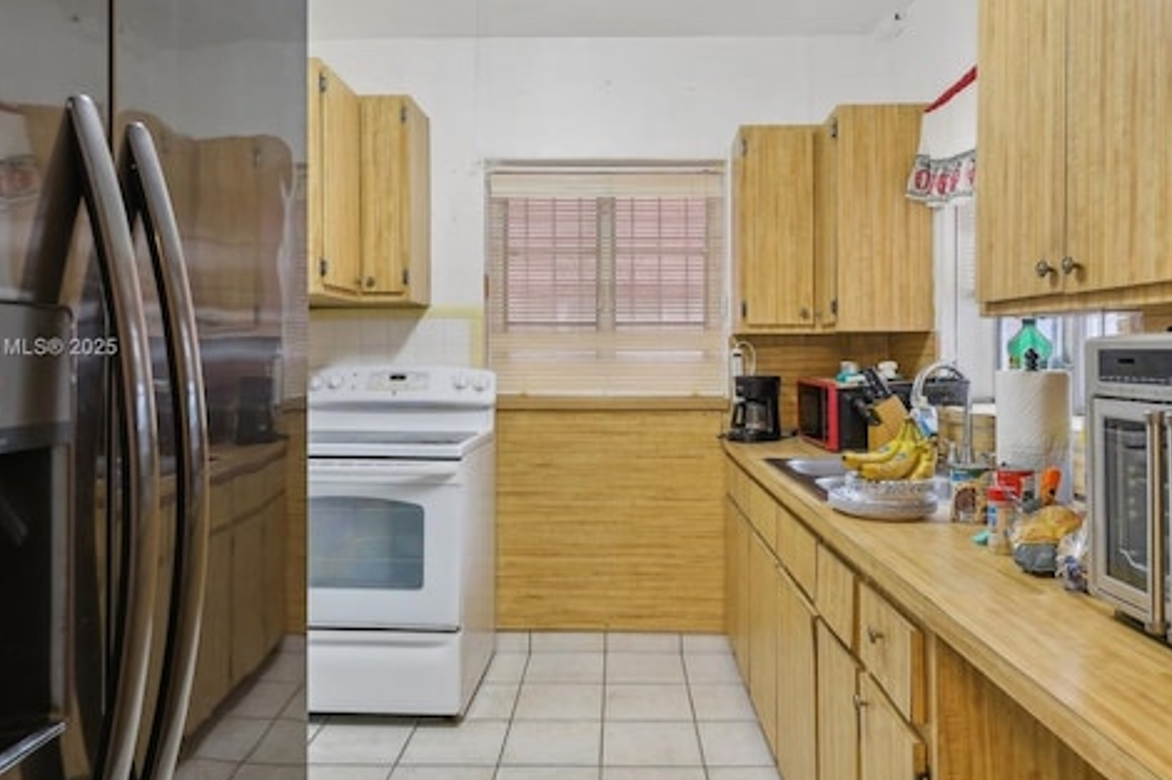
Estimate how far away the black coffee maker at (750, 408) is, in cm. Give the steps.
Endpoints: (754, 374), (754, 442)
Physical span ≈ 28.0 cm
Span in the image = 442 − 374 = 68 px
Focal length ≈ 800 px
Distance from the camera = focal length × physical span ÷ span in the image = 800 × 28.0 ÷ 68 = 329.4 cm
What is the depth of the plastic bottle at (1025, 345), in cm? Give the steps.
Endpoints: (1029, 317), (1029, 368)
Physical span ≈ 12.6 cm
Span in the image = 368 − 317 = 51 px
Distance from the camera = focal length × physical span ÷ span in the image = 800 × 12.6 ÷ 51 = 197.6 cm
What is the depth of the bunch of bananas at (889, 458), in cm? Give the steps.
Endpoints: (843, 456), (937, 456)
Physical span ≈ 22.8 cm
Span in the image = 937 − 843 = 94 px
Distance from the camera = focal length × physical span ÷ span in the image = 800 × 22.8 ÷ 94 = 194.0 cm
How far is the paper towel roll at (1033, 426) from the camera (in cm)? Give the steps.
Endpoints: (1035, 370), (1035, 471)
Physical span ≈ 21.5 cm
Span in the image = 471 − 370 = 101 px
Distance from the camera = focal length × physical span ÷ span in the image = 800 × 21.5 ÷ 101 = 170.3 cm
